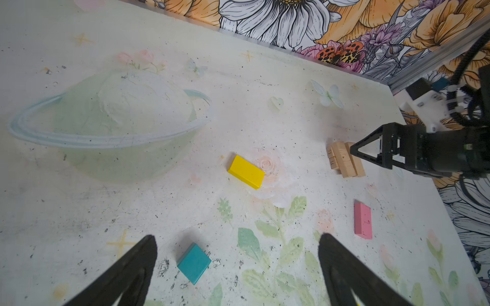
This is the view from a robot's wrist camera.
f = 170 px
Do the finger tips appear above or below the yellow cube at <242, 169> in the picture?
Below
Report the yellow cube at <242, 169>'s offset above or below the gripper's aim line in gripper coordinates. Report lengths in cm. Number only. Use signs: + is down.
7.7
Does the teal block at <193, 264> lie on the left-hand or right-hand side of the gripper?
left
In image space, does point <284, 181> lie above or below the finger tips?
Above
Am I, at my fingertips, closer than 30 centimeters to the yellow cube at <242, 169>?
Yes
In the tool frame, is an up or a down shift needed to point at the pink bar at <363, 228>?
down
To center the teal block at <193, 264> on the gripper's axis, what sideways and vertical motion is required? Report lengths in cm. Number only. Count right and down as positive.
-5.4, 12.6
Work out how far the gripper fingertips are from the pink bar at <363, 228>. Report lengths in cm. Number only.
36.2
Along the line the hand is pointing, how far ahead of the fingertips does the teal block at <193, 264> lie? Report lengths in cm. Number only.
6.8
